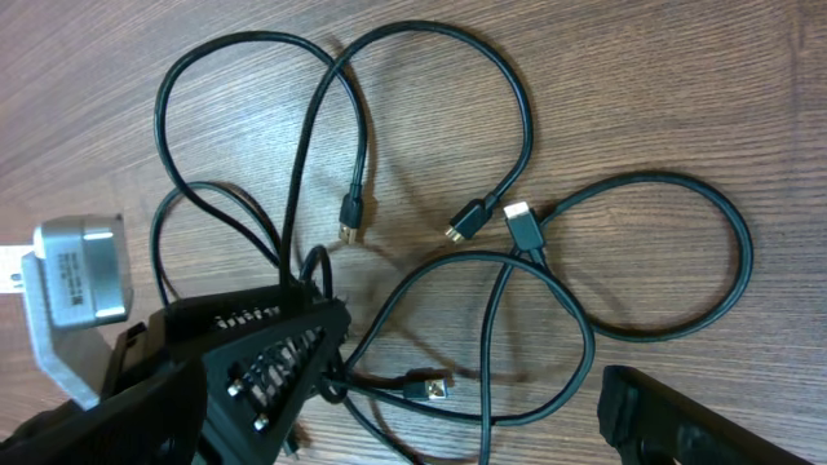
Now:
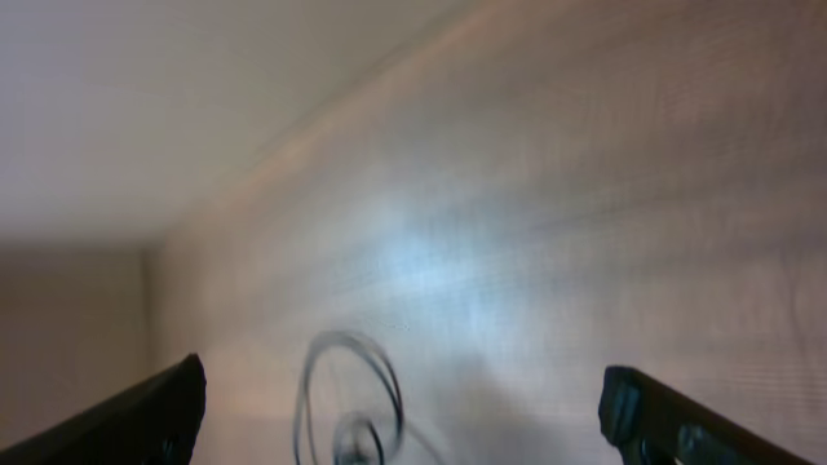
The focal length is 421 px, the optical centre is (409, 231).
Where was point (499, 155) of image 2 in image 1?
out of view
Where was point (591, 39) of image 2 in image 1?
out of view
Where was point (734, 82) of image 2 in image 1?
out of view
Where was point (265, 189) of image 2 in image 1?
out of view
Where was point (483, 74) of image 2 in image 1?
out of view
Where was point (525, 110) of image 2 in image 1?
out of view
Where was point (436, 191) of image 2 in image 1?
out of view
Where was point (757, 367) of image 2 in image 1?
[730, 147]
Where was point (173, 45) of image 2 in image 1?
out of view
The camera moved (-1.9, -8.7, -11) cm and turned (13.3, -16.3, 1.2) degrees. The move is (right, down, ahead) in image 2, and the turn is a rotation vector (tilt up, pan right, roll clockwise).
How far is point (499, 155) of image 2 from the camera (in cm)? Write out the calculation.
Match in image 1: out of view, so can't triangulate
Depth ~ 37.8 cm
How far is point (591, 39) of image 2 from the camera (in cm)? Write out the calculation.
Match in image 1: out of view, so can't triangulate
Depth ~ 32.8 cm
